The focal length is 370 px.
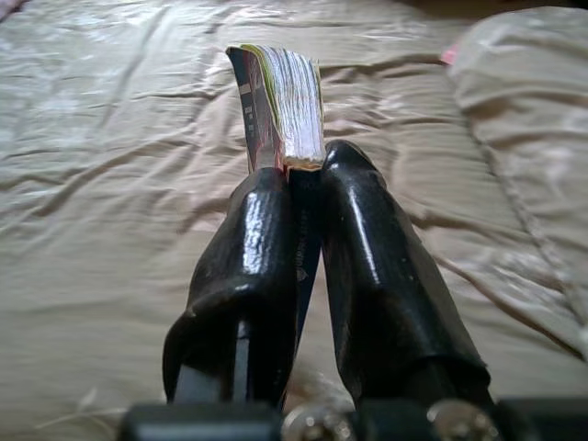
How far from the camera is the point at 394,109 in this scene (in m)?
0.581

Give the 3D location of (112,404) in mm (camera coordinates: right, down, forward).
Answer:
(-149, 157, 306)

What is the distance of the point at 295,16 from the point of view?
80.9 centimetres

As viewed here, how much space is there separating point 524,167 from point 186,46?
25.53 inches

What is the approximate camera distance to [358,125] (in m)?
0.554

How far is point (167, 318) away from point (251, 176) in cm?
31.2

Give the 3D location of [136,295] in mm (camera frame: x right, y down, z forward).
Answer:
(-157, 79, 372)

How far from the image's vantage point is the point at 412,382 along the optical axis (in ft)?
0.236

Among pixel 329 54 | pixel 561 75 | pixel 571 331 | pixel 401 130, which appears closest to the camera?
pixel 571 331

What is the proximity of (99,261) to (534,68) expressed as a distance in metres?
0.568

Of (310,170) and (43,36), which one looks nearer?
(310,170)

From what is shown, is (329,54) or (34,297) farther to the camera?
(329,54)

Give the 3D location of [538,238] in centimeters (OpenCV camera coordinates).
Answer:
(25.5, 2.1, 36.8)

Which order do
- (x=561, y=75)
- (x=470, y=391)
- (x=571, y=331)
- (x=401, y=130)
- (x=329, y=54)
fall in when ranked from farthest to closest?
(x=329, y=54) → (x=401, y=130) → (x=561, y=75) → (x=571, y=331) → (x=470, y=391)

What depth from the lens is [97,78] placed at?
66.8 cm

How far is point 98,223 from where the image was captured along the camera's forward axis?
0.437 meters

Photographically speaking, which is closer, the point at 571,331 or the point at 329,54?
the point at 571,331

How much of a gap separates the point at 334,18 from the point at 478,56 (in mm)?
390

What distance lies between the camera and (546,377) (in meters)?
0.299

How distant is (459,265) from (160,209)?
349 mm

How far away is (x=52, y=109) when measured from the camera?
0.603 m

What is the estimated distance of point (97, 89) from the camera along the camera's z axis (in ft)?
2.106

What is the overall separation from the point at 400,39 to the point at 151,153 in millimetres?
541
